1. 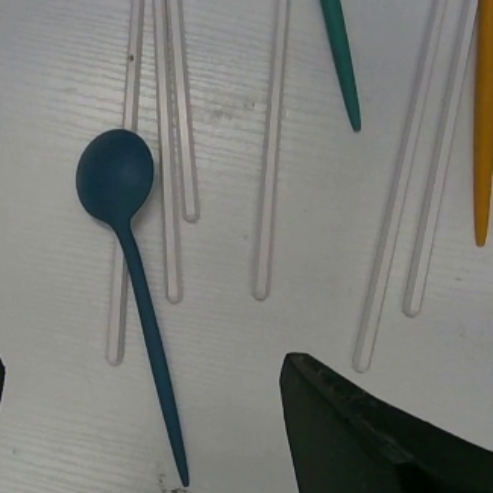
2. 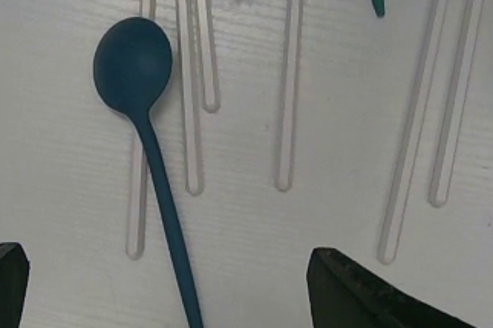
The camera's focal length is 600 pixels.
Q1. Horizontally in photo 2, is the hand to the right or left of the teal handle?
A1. right

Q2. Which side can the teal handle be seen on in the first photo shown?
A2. left

